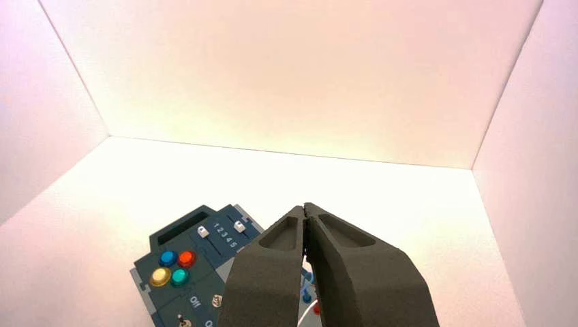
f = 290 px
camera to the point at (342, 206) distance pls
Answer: 0.675 metres
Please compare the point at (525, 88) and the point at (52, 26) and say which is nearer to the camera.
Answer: the point at (525, 88)
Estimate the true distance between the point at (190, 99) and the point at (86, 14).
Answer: 0.324 metres
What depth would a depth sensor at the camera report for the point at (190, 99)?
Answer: 0.819 metres
